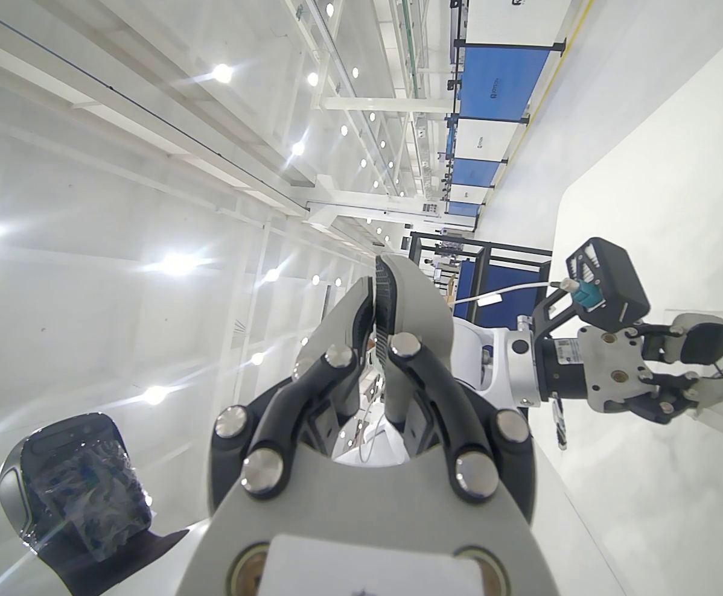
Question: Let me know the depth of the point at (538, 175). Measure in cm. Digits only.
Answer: 338.8

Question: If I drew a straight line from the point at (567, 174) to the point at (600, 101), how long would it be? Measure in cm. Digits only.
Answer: 65.8

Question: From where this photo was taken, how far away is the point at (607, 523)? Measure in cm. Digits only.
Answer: 34.0

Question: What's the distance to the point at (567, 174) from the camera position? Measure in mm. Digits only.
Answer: 2524

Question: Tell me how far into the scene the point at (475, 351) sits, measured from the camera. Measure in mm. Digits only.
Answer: 299

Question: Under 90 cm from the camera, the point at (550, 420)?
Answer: yes

